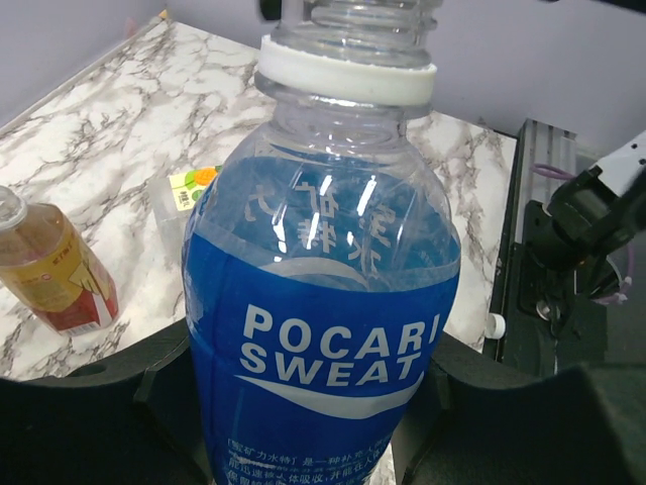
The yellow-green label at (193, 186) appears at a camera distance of 435mm.
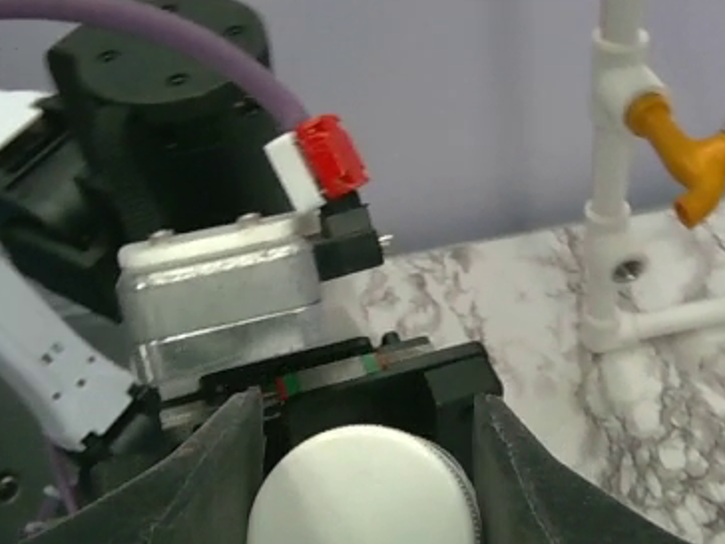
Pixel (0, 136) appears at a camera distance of 331mm.
